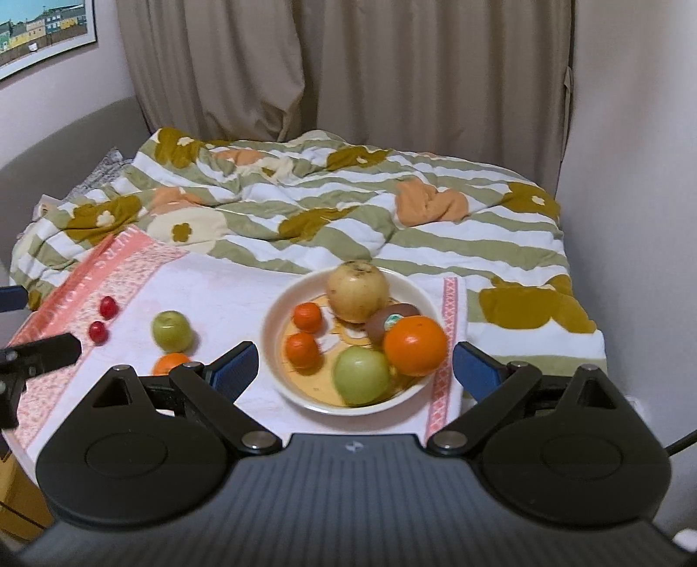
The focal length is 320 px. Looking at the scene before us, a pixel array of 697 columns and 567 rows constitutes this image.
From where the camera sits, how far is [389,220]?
2.720 feet

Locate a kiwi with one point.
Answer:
(389,320)

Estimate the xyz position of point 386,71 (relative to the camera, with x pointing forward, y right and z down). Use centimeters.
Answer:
(116.2, 14.2, -81.1)

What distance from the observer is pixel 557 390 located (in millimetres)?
74

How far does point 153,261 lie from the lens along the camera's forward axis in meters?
0.493

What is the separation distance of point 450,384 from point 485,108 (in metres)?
1.222

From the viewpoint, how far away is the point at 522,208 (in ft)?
2.899

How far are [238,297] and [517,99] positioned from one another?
128.0cm

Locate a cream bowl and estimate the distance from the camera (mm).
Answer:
(283, 305), 373 mm

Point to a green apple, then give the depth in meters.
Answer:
(361,374), 0.273 meters

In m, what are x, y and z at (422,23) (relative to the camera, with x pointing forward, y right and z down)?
(0.969, 0.270, -0.941)

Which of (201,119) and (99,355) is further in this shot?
(201,119)

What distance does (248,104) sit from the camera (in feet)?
4.248

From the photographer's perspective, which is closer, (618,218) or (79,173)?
(618,218)

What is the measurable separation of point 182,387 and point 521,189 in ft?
3.645

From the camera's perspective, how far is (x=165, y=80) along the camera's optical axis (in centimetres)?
127.5

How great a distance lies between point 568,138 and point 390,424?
1219mm

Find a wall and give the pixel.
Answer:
[631, 130]

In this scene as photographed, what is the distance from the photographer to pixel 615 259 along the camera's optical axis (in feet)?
2.141

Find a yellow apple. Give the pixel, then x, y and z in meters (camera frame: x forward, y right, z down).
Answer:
[357, 292], at (0.341, 0.006, 0.025)

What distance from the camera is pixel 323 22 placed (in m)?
1.055
